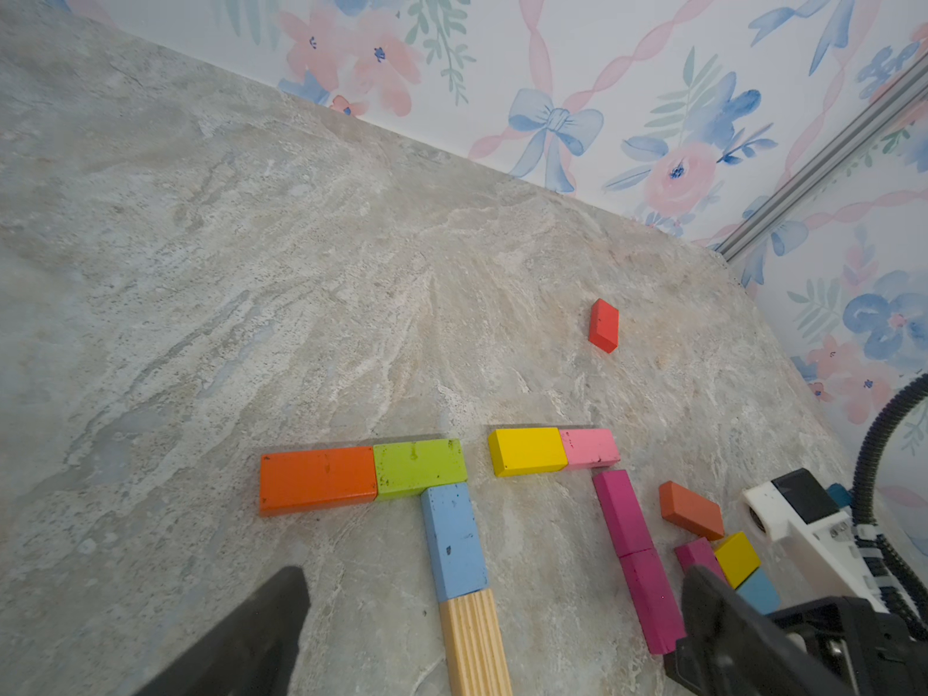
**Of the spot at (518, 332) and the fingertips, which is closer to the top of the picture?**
The spot at (518, 332).

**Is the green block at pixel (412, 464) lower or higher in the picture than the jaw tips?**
Higher.

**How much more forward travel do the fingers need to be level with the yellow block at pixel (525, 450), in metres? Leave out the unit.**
0.168

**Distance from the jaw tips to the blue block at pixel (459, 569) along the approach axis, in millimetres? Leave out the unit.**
88

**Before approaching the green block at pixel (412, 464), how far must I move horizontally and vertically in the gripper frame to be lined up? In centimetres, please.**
5.2 to the left, 7.9 down

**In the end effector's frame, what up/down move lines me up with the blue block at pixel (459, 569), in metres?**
0.116 down

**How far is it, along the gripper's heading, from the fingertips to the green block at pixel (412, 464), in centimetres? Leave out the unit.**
12.8

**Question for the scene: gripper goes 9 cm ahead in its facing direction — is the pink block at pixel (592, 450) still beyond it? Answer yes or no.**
Yes.

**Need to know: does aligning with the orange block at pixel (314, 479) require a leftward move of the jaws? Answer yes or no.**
Yes.

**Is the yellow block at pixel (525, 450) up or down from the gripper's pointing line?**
down

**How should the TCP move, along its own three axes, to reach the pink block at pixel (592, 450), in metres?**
0.079 to the right, 0.122 down, 0.193 forward

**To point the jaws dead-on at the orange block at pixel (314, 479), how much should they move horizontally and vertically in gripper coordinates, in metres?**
0.099 to the left, 0.065 down

